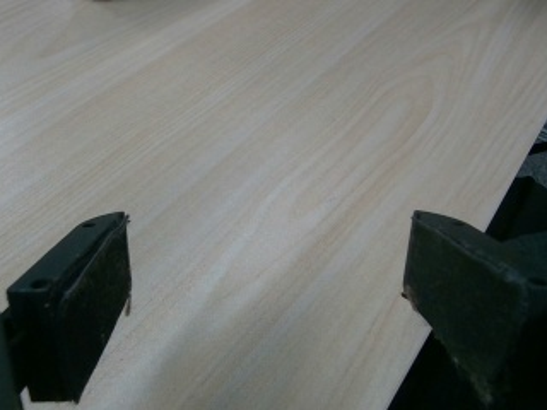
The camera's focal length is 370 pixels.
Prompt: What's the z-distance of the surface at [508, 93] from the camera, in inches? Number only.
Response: 9

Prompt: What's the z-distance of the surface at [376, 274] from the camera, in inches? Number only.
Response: 6

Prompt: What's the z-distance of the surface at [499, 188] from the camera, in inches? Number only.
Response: 7

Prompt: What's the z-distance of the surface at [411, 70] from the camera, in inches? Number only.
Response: 9

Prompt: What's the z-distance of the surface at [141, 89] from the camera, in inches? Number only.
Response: 8

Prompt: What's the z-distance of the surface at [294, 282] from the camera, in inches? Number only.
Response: 6

